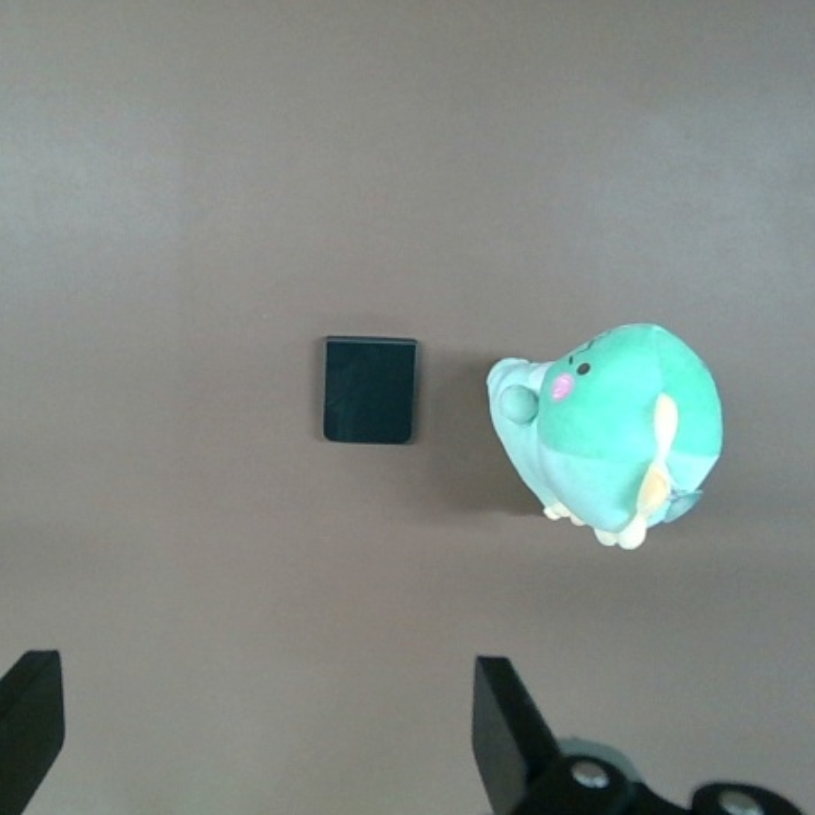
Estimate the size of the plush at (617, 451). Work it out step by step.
Physical span ≈ 12.1 cm
Edges: (586, 341), (643, 539)
Span in pixels = √((643 − 586)² + (539 − 341)²) = 206 px
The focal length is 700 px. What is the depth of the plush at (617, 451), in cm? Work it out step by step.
Depth = focal length × physical span / span in pixels = 700 × 12.1 / 206 = 41.1 cm
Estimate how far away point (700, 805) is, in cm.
9.8
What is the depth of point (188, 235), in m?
0.556
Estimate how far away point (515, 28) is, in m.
0.519
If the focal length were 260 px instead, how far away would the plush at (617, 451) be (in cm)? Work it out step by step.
Depth = focal length × physical span / span in pixels = 260 × 12.1 / 206 = 15.3 cm
